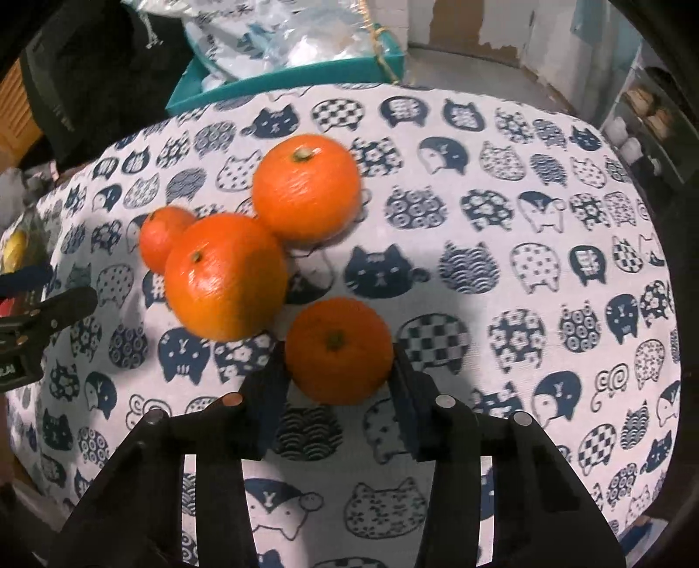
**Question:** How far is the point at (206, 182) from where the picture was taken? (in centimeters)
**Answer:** 18.5 cm.

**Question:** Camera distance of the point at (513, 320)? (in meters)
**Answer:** 0.133 m.

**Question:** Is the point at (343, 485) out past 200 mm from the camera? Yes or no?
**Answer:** No.

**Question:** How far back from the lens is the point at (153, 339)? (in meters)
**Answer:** 0.146 m.

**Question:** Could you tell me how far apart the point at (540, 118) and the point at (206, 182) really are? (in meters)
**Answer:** 0.310 m.

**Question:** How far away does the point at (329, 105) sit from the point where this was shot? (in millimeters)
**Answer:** 184 mm.

